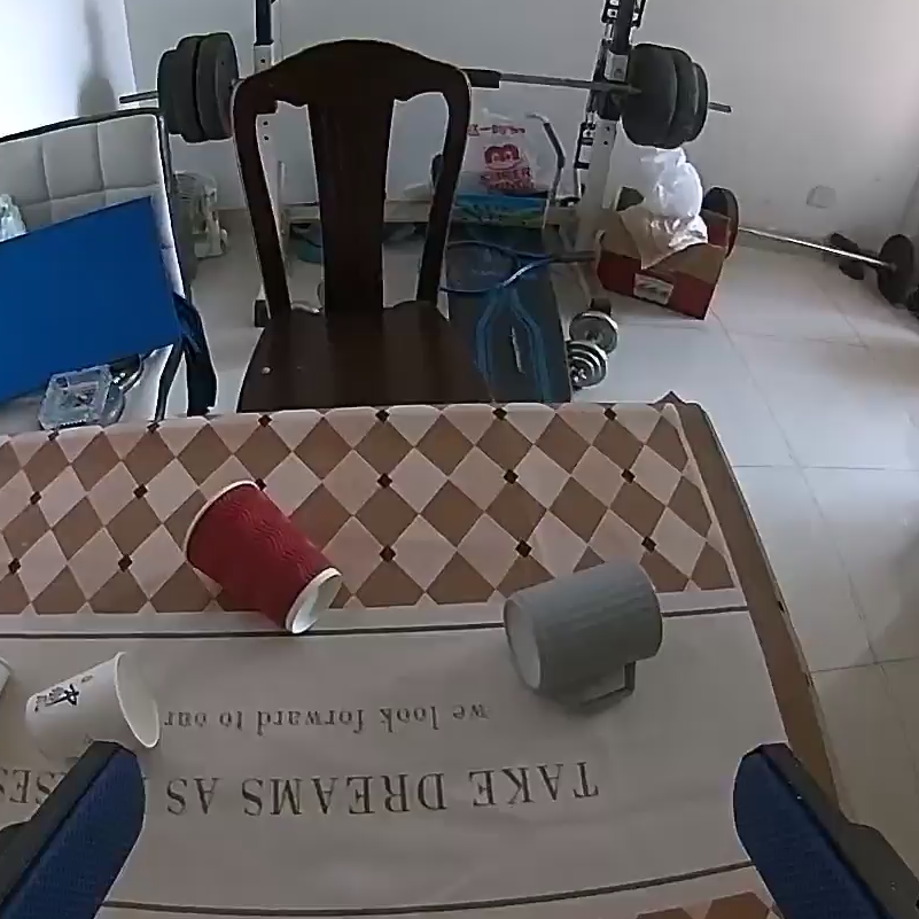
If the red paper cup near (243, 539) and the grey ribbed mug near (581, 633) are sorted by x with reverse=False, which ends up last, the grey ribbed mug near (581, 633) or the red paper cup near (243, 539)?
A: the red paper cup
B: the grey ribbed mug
B

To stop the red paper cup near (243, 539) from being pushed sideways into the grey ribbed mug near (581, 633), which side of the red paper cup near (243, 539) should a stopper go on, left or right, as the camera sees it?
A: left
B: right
B

